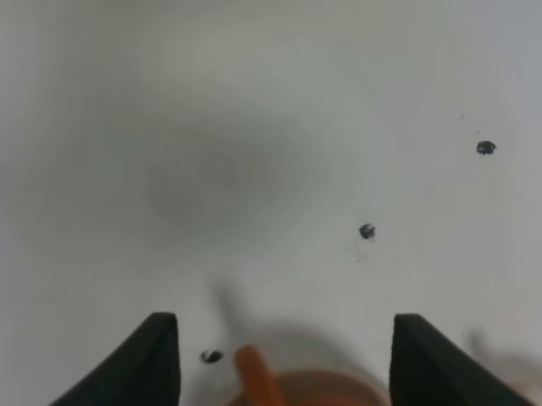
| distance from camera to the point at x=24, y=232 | 9 in |
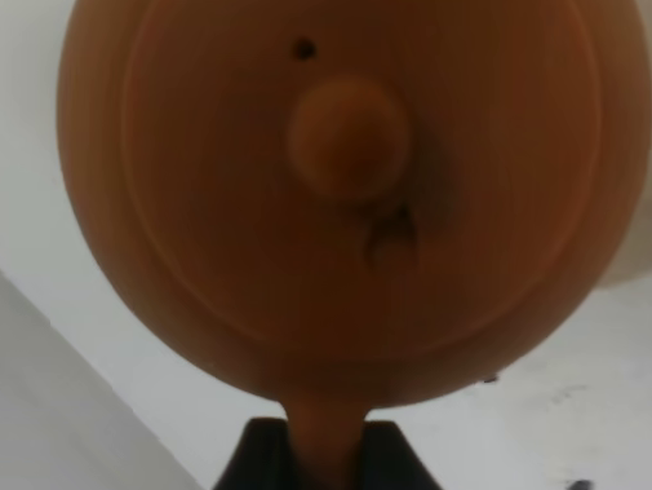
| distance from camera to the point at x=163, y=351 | 14 in |
